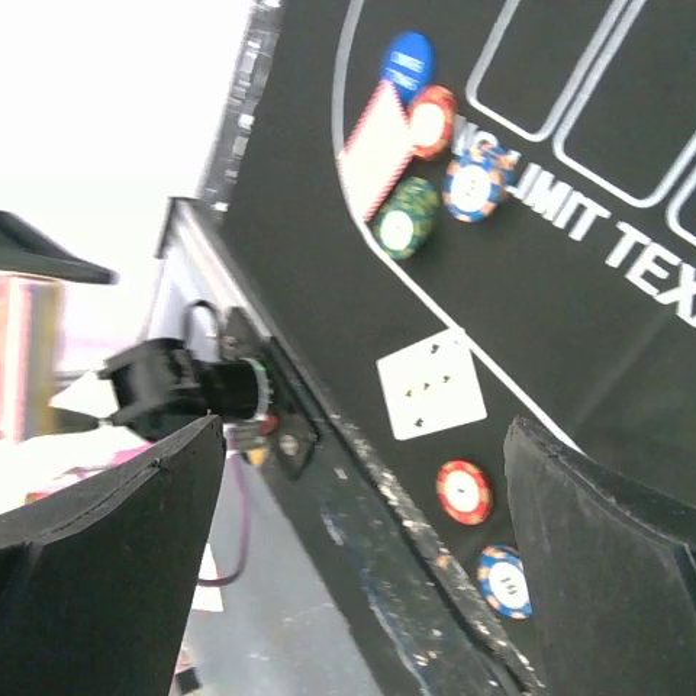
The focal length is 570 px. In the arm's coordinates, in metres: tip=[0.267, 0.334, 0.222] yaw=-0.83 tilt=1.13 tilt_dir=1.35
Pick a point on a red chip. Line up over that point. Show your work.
Red chip: at (464, 492)
Where the gripper would land: (680, 387)
Gap right in the picture: about -0.129 m
Gap up in the picture: about -0.077 m
Picture right, in the arm's axes = (cos(yaw), sin(yaw)) = (cos(-0.83), sin(-0.83)) = (0.675, -0.738)
Picture up, in the arm's axes = (-sin(yaw), cos(yaw)) = (0.738, 0.675)
Move = gap right * picture right + gap up * picture up = -0.129 * (0.675, -0.738) + (-0.077) * (0.738, 0.675) = (-0.144, 0.043) m
Target = tip + move = (0.267, 0.334) + (-0.144, 0.043) = (0.123, 0.377) m
Distance to move = sqrt((-0.144)^2 + 0.043^2) = 0.150 m
Already lined up (within 0.02 m)? 0.150 >= 0.02, so no
